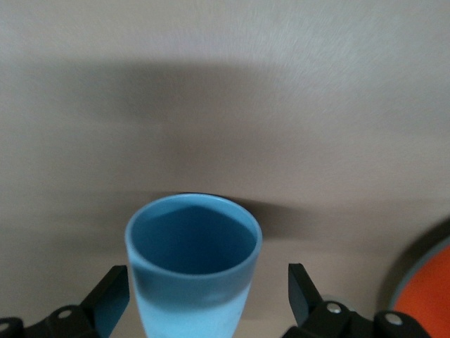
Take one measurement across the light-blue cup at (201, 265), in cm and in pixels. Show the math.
True size ≈ 6.5 cm
Edges: (131, 265), (254, 265)
Apparent size = 254 − 131 = 123 px
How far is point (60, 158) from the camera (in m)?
0.178
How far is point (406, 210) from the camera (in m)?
0.185
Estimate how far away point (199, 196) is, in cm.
18.2
